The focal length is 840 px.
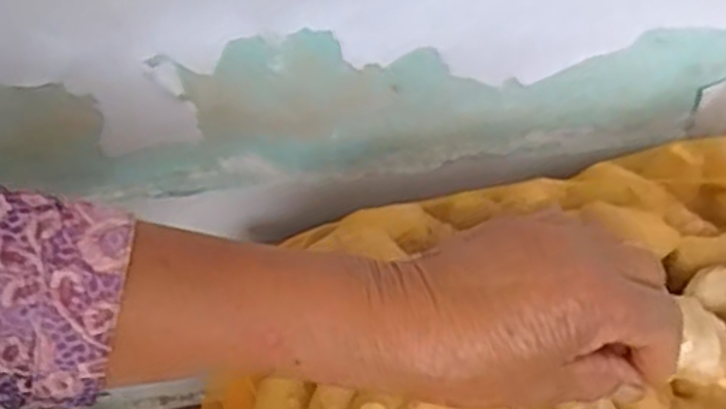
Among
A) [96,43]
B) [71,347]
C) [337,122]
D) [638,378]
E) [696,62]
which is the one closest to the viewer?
[71,347]

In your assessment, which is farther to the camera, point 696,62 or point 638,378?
point 696,62

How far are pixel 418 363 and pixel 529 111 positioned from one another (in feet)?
1.09

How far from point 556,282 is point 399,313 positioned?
57mm

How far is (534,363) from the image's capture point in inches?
12.62

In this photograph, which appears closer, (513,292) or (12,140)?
(513,292)

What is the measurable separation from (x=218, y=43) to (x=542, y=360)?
25.8 cm

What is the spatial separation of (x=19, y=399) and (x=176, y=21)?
0.23m

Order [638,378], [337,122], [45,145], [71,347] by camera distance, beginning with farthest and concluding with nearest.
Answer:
[337,122]
[45,145]
[638,378]
[71,347]

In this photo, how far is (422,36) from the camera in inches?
20.14

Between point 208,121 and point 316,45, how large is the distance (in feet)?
0.27

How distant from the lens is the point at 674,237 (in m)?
0.49

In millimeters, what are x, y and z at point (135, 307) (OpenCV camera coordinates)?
(-84, 38, 299)

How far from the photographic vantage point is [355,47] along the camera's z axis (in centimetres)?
50.3

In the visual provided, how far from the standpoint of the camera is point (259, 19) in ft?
1.54

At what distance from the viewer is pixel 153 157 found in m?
0.53

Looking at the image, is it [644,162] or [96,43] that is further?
[644,162]

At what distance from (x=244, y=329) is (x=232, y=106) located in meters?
0.24

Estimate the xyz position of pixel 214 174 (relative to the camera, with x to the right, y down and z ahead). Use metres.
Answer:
(-0.100, -0.020, 0.553)

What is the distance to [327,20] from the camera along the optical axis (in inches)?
18.97

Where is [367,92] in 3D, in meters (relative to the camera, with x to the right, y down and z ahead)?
(0.000, -0.069, 0.534)

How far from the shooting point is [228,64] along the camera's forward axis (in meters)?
0.48

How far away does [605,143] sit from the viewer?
2.196ft
